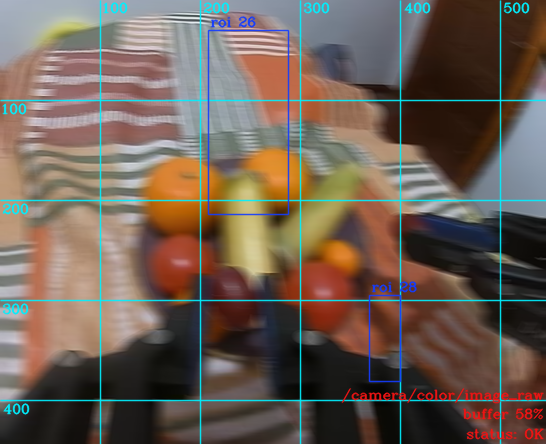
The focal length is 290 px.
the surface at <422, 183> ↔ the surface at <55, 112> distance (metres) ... 0.475
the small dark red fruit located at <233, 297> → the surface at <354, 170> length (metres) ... 0.175
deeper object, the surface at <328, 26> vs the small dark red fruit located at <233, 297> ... surface at <328, 26>
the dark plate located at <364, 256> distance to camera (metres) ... 0.233
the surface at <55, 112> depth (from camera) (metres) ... 0.251
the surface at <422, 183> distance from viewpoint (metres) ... 0.351
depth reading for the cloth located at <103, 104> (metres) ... 0.278
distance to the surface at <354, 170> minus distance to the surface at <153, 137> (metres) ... -0.058
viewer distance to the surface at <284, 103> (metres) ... 0.366
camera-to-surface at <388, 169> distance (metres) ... 0.340
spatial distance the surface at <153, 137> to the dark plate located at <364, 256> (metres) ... 0.256
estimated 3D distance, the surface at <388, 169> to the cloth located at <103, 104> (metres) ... 0.358
